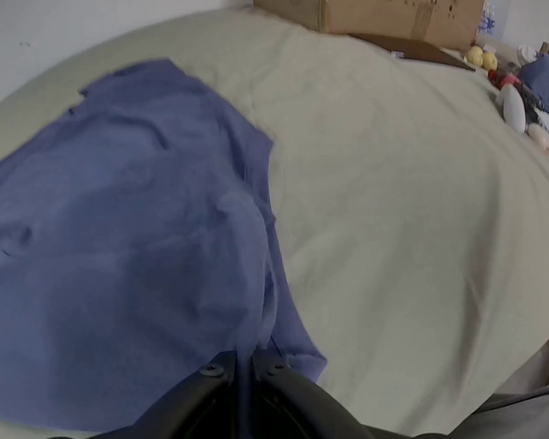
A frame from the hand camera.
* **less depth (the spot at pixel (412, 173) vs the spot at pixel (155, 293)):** The spot at pixel (155, 293)
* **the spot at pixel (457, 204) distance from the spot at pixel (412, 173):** 4.4 cm
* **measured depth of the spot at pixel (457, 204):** 17.0 cm
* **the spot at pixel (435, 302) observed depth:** 12.6 cm
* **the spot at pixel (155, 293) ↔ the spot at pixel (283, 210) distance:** 9.4 cm
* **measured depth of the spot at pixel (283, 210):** 16.4 cm
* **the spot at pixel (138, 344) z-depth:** 11.5 cm
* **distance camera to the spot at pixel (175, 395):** 6.2 cm
